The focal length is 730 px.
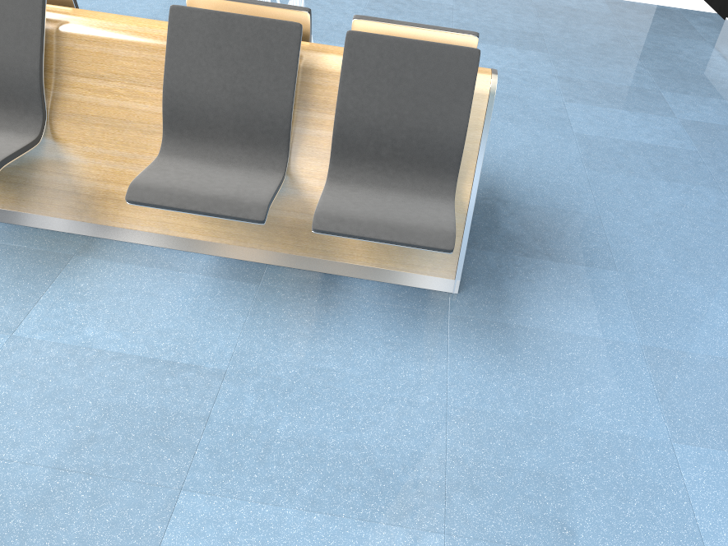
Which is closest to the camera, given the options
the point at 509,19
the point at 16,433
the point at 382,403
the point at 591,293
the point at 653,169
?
the point at 16,433

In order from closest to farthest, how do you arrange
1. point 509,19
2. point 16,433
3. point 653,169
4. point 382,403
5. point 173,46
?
point 16,433 → point 382,403 → point 173,46 → point 653,169 → point 509,19

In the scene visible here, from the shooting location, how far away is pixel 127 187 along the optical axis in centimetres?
289

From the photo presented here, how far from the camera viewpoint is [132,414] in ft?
7.27

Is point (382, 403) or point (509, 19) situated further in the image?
point (509, 19)

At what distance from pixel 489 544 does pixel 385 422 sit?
0.50 metres

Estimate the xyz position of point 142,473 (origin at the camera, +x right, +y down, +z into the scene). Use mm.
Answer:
(-624, 565, 2049)

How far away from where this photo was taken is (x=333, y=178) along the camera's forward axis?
109 inches

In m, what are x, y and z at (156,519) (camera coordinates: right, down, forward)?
(-0.55, 0.66, 1.94)

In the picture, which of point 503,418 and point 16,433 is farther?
point 503,418

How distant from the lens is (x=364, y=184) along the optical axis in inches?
109

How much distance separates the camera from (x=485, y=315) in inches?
111

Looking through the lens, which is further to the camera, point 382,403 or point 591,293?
point 591,293

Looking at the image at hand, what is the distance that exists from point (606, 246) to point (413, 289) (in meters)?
1.03

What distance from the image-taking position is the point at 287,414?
7.52 feet

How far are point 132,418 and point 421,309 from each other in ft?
3.76

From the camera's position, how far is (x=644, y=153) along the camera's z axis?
4264mm

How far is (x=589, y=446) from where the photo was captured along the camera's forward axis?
7.65 ft

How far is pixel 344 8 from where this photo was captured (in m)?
5.97

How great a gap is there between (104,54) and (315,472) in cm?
177

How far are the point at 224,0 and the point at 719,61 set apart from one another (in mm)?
4677

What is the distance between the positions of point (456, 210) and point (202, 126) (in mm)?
1023

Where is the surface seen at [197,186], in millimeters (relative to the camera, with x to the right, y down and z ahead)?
(-591, -307, 2569)
